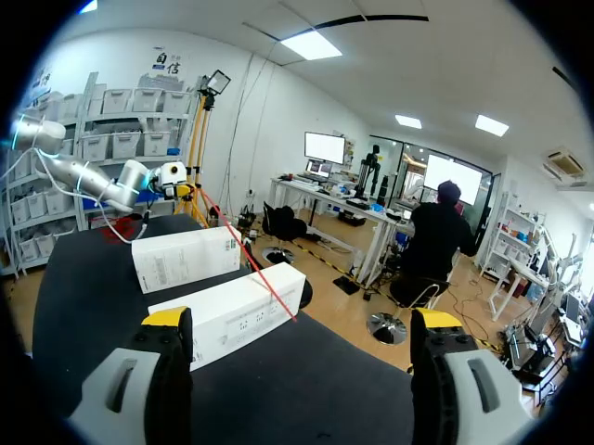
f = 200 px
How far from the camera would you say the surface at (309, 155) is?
8.6 ft.
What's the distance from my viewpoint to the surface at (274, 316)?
1.1 ft.
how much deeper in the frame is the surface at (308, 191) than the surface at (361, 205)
1.2 ft.
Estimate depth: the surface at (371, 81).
7.7 ft.
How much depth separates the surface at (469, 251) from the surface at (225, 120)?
4.0 ft.
